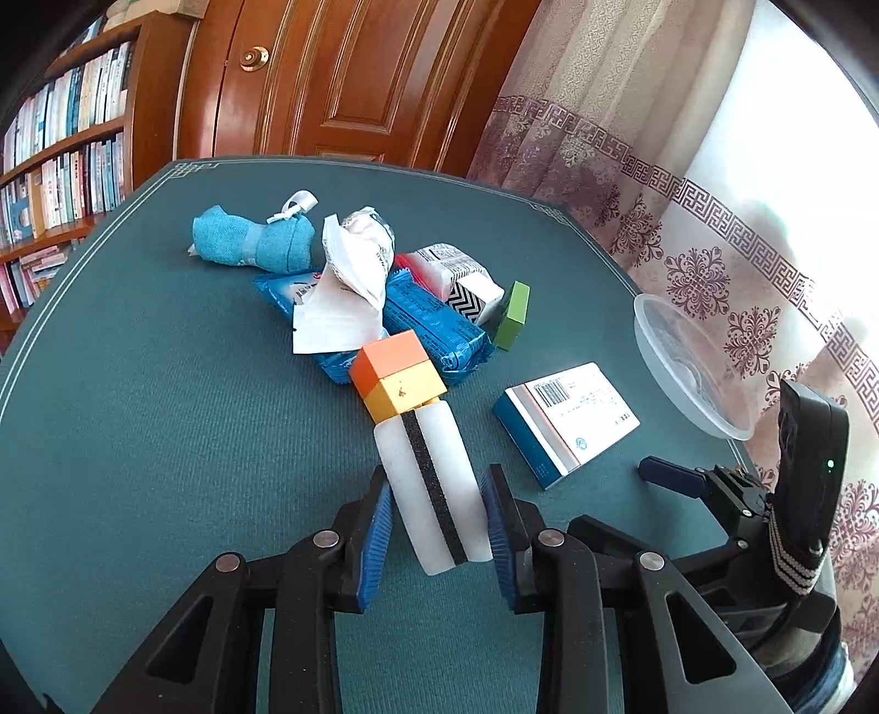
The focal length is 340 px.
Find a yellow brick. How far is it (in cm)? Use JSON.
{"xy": [404, 396], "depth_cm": 16.1}
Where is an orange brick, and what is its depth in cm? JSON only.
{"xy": [388, 357], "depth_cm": 16.4}
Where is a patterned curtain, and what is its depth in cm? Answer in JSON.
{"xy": [687, 193], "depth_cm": 35.8}
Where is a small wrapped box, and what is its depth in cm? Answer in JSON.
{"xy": [456, 275], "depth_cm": 25.5}
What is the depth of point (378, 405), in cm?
16.7
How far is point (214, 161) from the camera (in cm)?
35.5
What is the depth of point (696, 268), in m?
0.415
